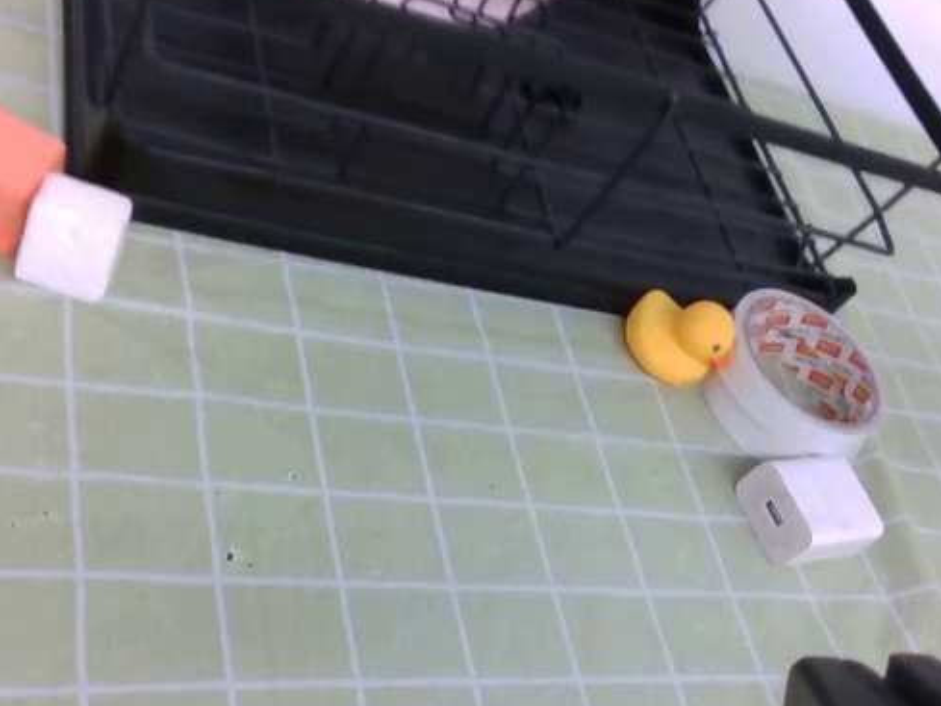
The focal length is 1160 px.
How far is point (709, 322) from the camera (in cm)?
56.5
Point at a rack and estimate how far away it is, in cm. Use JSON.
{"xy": [570, 151], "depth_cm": 64.0}
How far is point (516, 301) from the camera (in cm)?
56.9
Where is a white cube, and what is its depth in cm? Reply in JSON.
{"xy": [77, 218], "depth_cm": 42.5}
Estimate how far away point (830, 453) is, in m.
0.57
